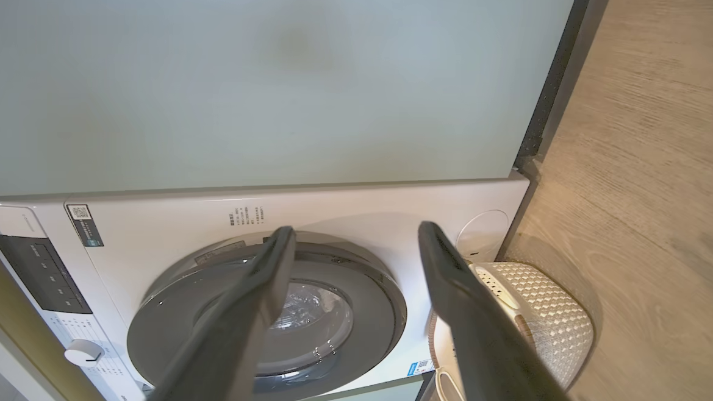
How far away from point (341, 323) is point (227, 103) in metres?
0.489

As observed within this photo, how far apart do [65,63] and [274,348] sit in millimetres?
603

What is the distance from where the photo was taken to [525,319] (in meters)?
0.409

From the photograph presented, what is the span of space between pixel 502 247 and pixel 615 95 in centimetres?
33.0

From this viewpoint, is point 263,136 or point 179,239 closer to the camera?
point 263,136

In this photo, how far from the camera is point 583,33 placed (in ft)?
1.438

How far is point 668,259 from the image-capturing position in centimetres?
35.3

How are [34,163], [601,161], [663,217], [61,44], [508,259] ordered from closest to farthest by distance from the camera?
[61,44], [34,163], [663,217], [601,161], [508,259]

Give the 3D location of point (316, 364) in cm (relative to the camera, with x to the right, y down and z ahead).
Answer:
(-8.7, 35.4, 64.0)

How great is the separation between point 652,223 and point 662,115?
5.45 inches

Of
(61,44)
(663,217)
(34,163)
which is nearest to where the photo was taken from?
(61,44)

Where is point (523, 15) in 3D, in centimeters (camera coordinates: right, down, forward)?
(21.3, -23.7, 36.6)

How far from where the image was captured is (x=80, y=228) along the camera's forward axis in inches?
14.01

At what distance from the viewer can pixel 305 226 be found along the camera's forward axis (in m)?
0.446

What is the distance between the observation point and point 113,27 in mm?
271

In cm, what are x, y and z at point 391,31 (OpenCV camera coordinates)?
(4.1, -19.6, 33.7)

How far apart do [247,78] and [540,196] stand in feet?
1.709

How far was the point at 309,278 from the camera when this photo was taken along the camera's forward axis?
0.481 m

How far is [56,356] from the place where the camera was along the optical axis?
44.2 centimetres

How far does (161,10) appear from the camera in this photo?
10.83 inches

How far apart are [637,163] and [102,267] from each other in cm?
73.4

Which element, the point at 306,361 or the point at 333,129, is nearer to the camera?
the point at 333,129

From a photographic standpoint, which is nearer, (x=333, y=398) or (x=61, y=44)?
(x=61, y=44)
